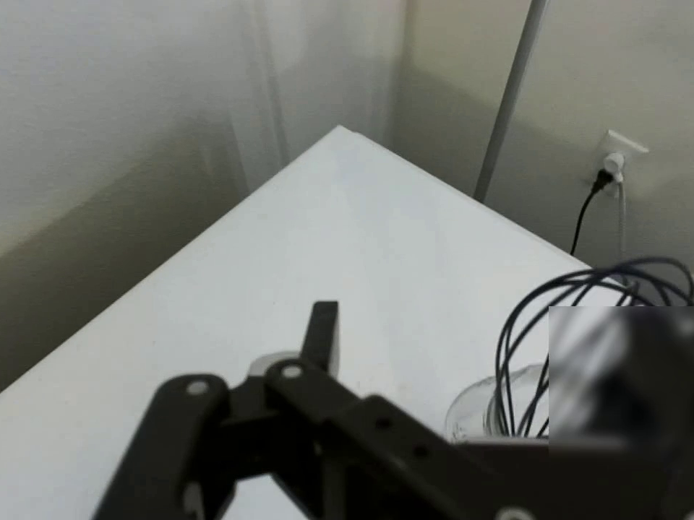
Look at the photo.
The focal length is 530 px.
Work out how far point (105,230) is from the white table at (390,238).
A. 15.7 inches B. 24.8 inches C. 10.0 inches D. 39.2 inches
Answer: A
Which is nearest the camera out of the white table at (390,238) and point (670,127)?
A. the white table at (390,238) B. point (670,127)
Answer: A
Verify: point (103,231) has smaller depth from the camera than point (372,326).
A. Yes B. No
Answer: B
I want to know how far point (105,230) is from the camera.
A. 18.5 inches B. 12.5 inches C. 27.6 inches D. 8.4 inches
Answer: C
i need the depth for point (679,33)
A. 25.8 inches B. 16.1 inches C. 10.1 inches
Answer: A
